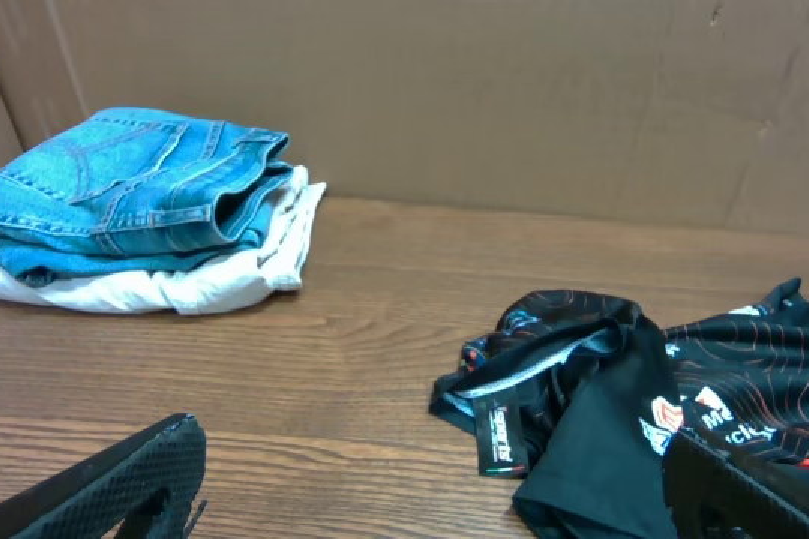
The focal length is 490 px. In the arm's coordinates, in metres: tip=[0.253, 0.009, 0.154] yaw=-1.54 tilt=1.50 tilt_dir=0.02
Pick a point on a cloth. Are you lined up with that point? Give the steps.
Cloth: pixel (231, 283)
Going straight down, the gripper lands: below the picture
Error right in the picture ≈ -0.148 m
Error up in the picture ≈ 0.255 m
Picture right, in the arm's axes = (cos(yaw), sin(yaw)) = (cos(-1.54), sin(-1.54)) = (0.031, -1.000)
Picture up, in the arm's axes = (-sin(yaw), cos(yaw)) = (1.000, 0.031)
Move = error right × picture right + error up × picture up = -0.148 × (0.031, -1.000) + 0.255 × (1.000, 0.031) = (0.250, 0.156) m
Goal = tip + move = (0.253, 0.009) + (0.250, 0.156) = (0.503, 0.165) m
Length of the move = √(0.250² + 0.156²) = 0.295 m
Lined up (within 0.02 m)? 0.295 ≥ 0.02, so no
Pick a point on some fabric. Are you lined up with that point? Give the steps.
Fabric: pixel (775, 376)
Going straight down, the gripper lands: below the picture
Error right in the picture ≈ 0.256 m
Error up in the picture ≈ 0.198 m
Picture right, in the arm's axes = (cos(yaw), sin(yaw)) = (cos(-1.54), sin(-1.54)) = (0.031, -1.000)
Picture up, in the arm's axes = (-sin(yaw), cos(yaw)) = (1.000, 0.031)
Move = error right × picture right + error up × picture up = 0.256 × (0.031, -1.000) + 0.198 × (1.000, 0.031) = (0.206, -0.250) m
Goal = tip + move = (0.253, 0.009) + (0.206, -0.250) = (0.459, -0.241) m
Length of the move = √(0.206² + (-0.250)²) = 0.324 m
Lined up (within 0.02 m)? 0.324 ≥ 0.02, so no
